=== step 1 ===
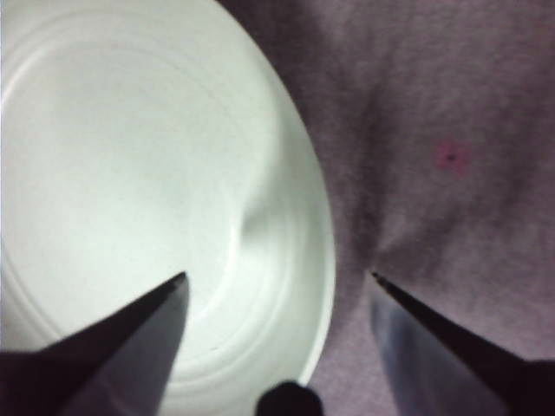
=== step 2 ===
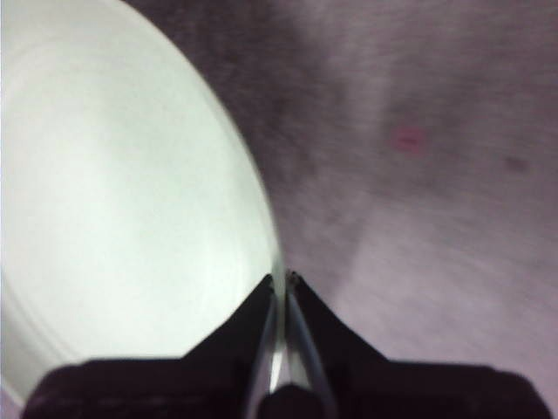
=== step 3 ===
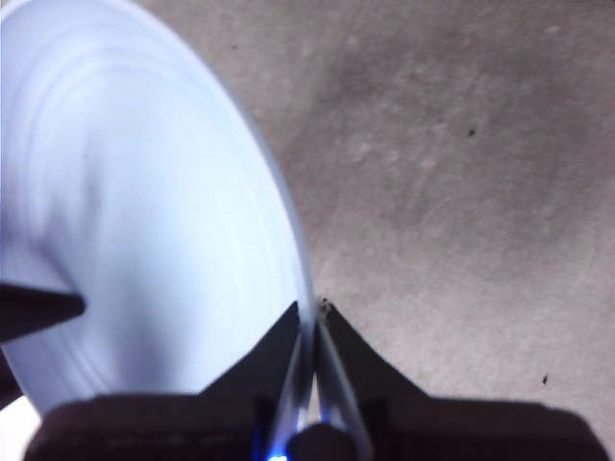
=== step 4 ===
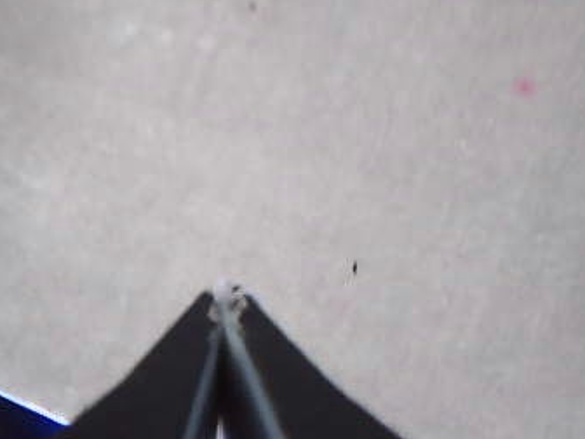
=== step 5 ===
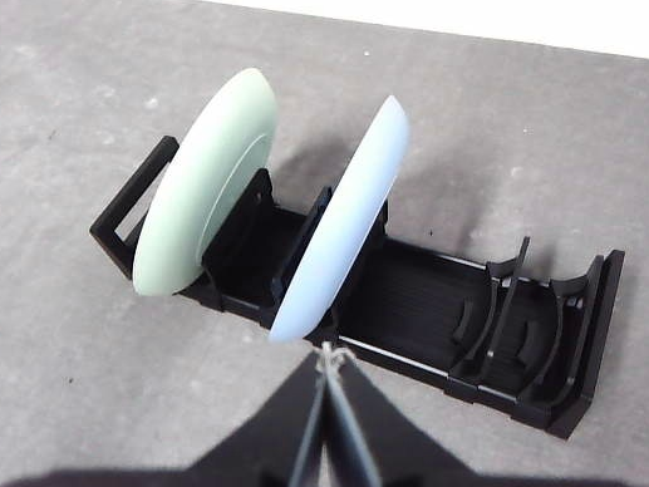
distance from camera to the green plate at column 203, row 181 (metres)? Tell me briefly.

Maybe 0.375 metres.

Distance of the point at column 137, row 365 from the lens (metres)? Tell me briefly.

Around 0.480 metres.

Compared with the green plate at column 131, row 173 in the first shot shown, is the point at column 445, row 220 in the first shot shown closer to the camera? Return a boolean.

True

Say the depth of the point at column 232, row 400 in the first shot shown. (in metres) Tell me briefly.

About 0.179 metres from the camera.

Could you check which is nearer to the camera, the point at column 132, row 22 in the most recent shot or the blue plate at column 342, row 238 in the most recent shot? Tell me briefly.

It's the blue plate at column 342, row 238 in the most recent shot.

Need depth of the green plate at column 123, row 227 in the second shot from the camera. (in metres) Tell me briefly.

It's 0.176 metres away.

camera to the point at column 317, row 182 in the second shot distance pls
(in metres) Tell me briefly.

Estimated at 0.161 metres.

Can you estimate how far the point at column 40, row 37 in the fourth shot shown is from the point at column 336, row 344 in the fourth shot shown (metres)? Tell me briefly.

approx 0.254 metres

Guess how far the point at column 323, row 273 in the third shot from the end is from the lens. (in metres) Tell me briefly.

Depth: 0.342 metres.

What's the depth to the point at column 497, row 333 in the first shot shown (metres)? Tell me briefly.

That's 0.135 metres.

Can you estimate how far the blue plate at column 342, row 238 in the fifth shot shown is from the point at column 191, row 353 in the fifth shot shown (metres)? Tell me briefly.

Close to 0.228 metres.

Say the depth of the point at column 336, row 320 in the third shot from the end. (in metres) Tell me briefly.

The depth is 0.116 metres.

